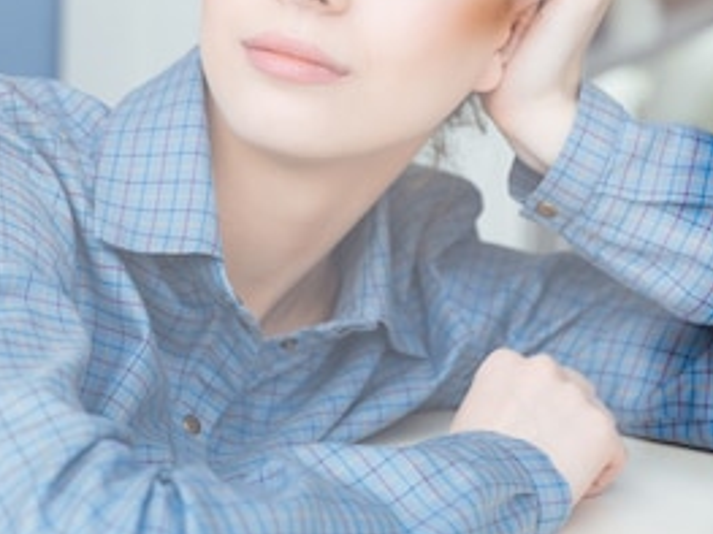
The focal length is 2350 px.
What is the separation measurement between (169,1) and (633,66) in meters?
0.39

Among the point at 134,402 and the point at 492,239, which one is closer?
the point at 134,402

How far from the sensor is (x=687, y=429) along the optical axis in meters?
1.40

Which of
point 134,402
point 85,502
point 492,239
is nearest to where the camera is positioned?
point 85,502

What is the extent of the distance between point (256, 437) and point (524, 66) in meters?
0.26

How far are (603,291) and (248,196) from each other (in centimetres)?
24

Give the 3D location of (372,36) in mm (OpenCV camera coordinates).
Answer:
(9, -126, 1278)

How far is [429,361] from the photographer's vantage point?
4.60 feet

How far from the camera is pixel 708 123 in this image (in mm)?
1938

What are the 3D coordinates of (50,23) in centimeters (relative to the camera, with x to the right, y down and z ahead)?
(-25, -20, 192)

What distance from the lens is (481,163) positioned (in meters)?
1.41

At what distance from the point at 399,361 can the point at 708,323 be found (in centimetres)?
18

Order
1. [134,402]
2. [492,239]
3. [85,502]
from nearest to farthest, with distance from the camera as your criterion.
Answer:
[85,502] < [134,402] < [492,239]

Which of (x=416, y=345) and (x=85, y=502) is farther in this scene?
(x=416, y=345)

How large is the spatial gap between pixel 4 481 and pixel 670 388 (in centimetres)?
53

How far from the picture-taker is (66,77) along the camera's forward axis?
1.92 meters

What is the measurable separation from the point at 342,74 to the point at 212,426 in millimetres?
212

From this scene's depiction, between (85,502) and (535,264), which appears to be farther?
(535,264)

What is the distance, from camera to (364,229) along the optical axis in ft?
4.55

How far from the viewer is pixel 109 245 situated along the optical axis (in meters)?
1.24

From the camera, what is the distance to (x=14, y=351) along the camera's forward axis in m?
1.03

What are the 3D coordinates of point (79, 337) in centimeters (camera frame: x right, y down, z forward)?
(-13, 3, 108)

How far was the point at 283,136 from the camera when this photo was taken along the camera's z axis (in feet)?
4.20
